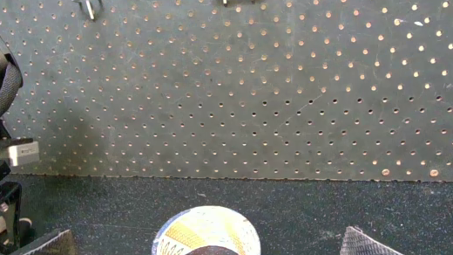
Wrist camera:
Prompt: With respect to the gripper, is the pegboard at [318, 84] located on the left or on the right?
Response: Right, that's it.

Prompt: tcp to the pegboard along the approach axis, how far
Answer in mm.
Response: Close to 231 millimeters.

Prompt: Estimate how much forward motion is left before the fingertips draw level with the tape roll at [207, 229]. Answer in mm.
Response: It's 130 millimeters.

